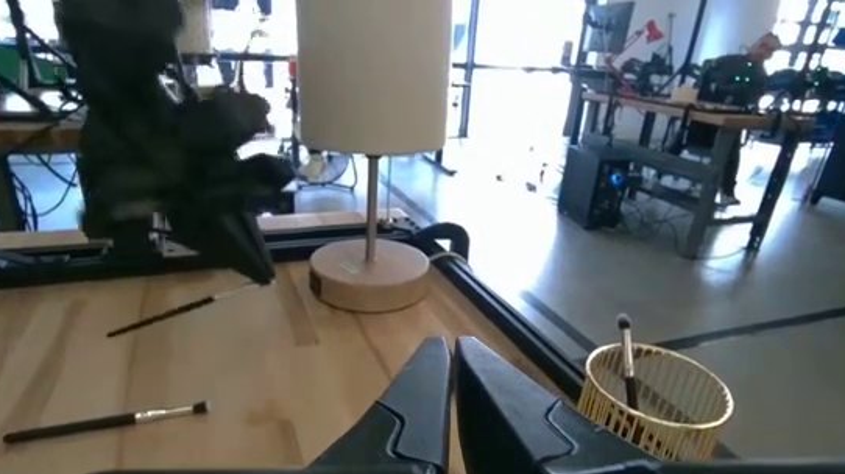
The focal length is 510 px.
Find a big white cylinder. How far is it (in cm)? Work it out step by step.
Position in the image: (371, 41)
Edges: (298, 77), (448, 77)
Apparent size = 448 - 298 = 150 px
Physical size ≈ 14.3 cm
Distance = focal length * physical size / apparent size = 510 * 14.3 / 150 = 48.6 cm
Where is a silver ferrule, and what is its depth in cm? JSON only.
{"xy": [156, 413], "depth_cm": 38.3}
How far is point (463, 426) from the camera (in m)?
0.10
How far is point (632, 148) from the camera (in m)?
3.33
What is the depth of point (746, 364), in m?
2.04
